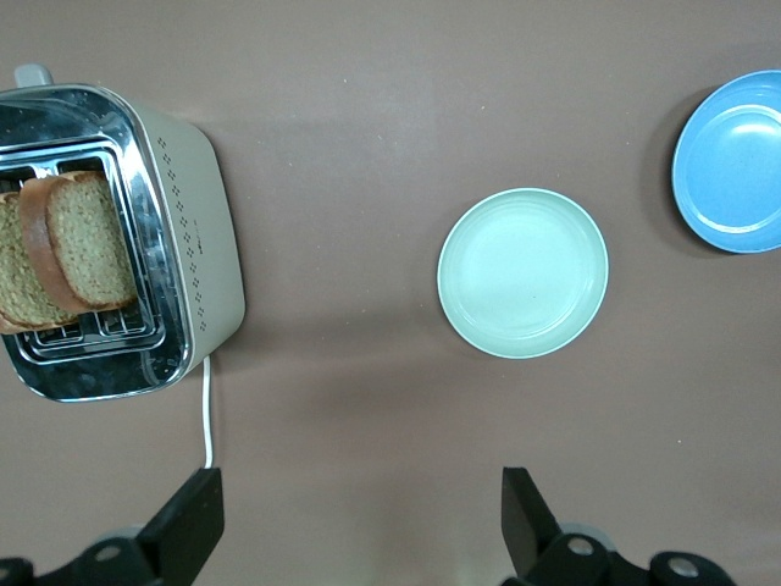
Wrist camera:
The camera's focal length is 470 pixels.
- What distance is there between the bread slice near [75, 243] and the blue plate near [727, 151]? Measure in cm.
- 65.6 centimetres
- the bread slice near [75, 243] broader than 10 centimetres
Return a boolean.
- false
